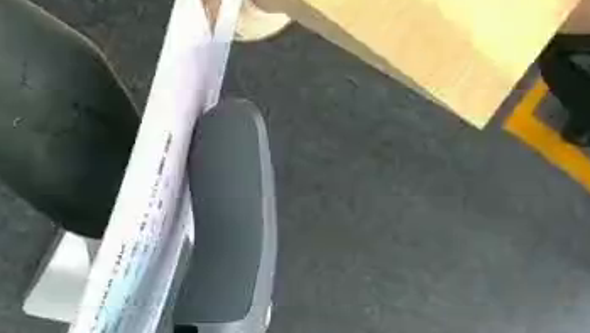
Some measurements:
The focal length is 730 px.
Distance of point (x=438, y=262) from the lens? Approximately 200.7 cm.
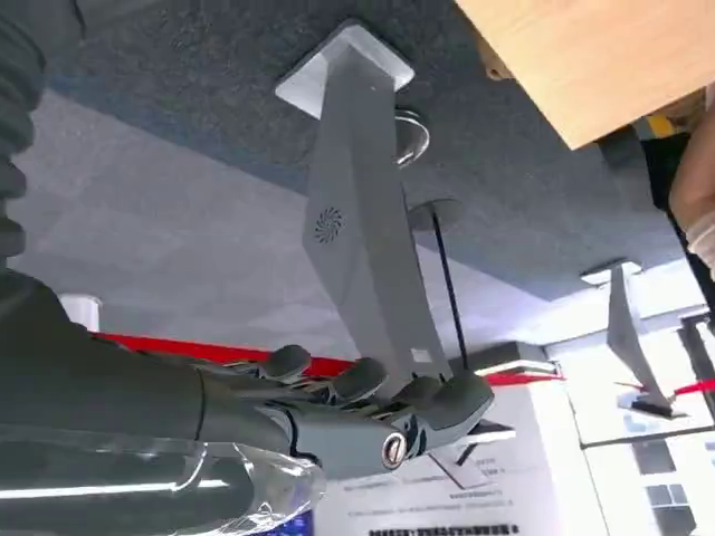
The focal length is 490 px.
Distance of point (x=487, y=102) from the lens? Approximately 158.6 cm.
